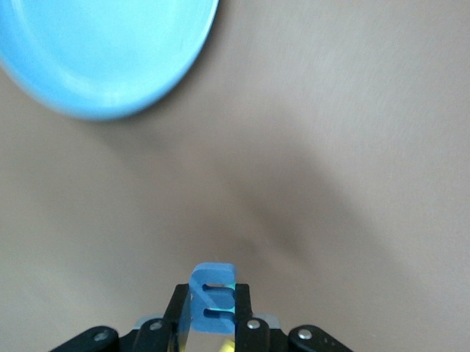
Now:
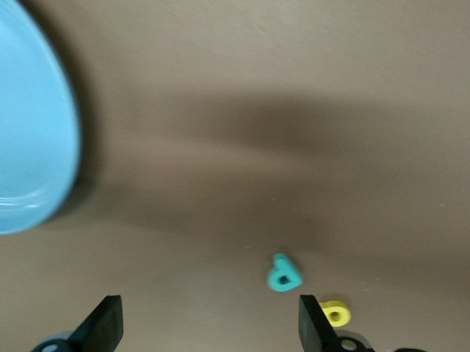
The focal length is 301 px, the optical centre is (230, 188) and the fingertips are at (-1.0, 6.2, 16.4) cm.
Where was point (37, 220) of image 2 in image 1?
[80, 110]
